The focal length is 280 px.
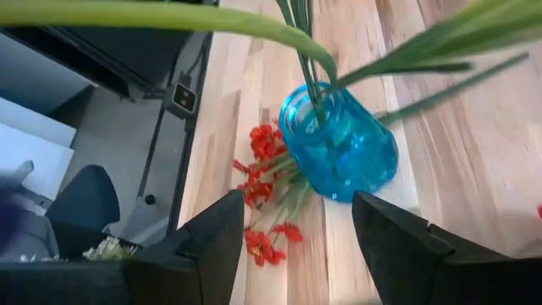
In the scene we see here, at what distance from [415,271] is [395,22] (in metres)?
0.337

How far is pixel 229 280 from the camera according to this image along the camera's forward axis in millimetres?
83

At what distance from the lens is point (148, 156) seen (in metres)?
2.135

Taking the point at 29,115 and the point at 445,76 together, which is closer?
the point at 445,76

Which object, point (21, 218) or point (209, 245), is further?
point (21, 218)

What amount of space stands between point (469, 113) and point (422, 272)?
0.235m

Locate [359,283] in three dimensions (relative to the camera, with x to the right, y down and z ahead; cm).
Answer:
(7.2, 11.3, 23.7)

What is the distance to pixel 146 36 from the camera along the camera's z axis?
2.372 metres

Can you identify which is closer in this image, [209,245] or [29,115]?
[209,245]

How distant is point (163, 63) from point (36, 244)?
2.179 metres

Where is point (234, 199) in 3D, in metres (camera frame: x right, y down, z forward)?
(-0.015, 0.016, 0.094)

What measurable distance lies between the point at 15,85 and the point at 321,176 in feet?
14.002

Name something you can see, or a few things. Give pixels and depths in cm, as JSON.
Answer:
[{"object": "vase", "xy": [340, 145], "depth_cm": 18.6}]

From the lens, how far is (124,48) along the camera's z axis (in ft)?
7.428

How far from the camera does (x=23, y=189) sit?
1.362 m

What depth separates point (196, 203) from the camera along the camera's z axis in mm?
391

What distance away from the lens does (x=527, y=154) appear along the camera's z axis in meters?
0.209

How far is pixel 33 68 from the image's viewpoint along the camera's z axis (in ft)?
10.014
